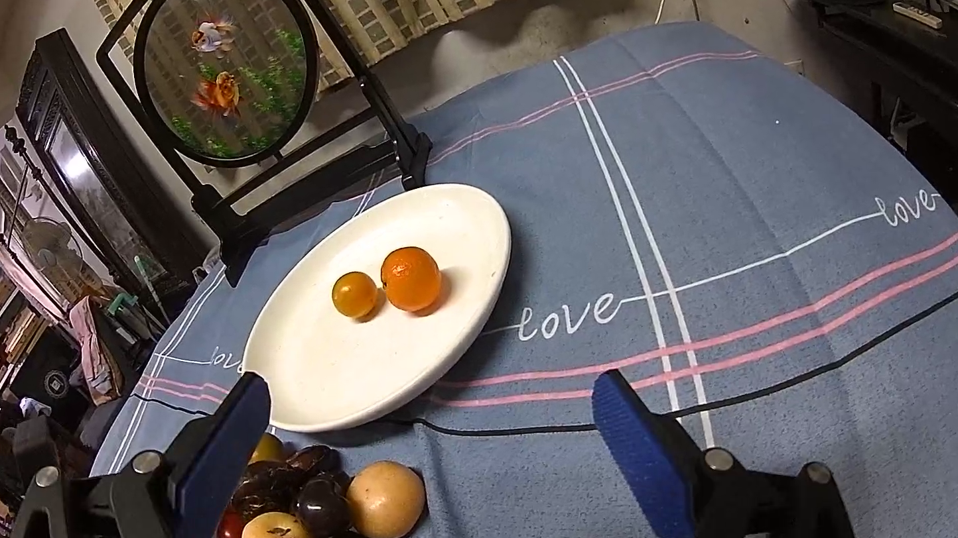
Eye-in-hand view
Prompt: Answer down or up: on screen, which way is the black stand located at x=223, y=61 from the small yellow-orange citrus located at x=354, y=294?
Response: Up.

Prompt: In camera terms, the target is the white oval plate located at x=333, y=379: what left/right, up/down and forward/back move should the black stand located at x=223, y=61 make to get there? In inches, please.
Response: 7.9 inches to the right, 14.1 inches down, 5.7 inches back.

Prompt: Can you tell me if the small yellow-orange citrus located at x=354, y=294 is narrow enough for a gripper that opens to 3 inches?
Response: Yes.

